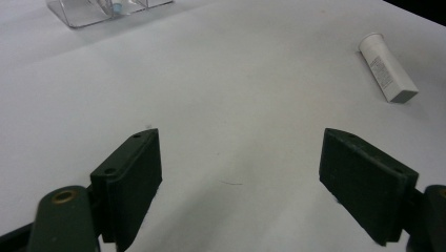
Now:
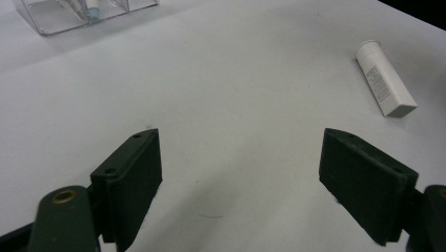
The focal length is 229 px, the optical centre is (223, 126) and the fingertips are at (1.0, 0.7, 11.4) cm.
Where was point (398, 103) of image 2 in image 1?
[400, 89]
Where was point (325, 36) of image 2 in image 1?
[330, 30]
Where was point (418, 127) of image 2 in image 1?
[420, 111]
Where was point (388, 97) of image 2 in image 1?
[391, 84]
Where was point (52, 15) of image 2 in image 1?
[80, 9]
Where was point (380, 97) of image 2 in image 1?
[383, 84]
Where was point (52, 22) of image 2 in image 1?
[80, 16]
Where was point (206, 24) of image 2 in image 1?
[218, 19]
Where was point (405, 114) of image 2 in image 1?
[407, 100]
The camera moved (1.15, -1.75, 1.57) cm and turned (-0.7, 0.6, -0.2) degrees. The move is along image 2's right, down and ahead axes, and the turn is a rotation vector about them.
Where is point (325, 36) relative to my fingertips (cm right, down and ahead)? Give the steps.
Match in image 1: (330, 30)
Lens distortion: small
Corrected for the turn = (330, 30) rotated by (0.7, -0.6, 0.2) degrees = (328, 28)
Disparity in y = 28 - 36 = -8 px, too small to triangulate
Depth: about 28.7 cm
Right of the camera: about 13.0 cm
Down from the camera: about -11.4 cm
From the fingertips = (right, down, depth) - fingertips = (13.0, -11.4, 28.7) - (1.0, 0.7, 11.4) = (12.0, -12.1, 17.3) cm
Is that point where the fingertips would close? no
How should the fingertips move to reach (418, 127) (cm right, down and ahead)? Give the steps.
Match in image 1: (420, 111)
Lens distortion: small
Corrected for the turn = (420, 111) rotated by (0.7, -0.6, 0.2) degrees = (416, 109)
Disparity in y = 109 - 127 = -18 px
Pixels from centre = 109 - 126 = -17 px
Depth = (focal length * move down - pixels from centre * move ahead) / disparity = (229 * (-1.75) - (-17) * 1.57) / (-18) = (-400.75 - (-26.69)) / (-18) = -374.06 / (-18) = 20.8 cm
Right of the camera: about 17.9 cm
Down from the camera: about 0.1 cm
From the fingertips = (right, down, depth) - fingertips = (17.9, 0.1, 20.8) - (1.0, 0.7, 11.4) = (16.9, -0.6, 9.4) cm
Is that point where the fingertips would close? no
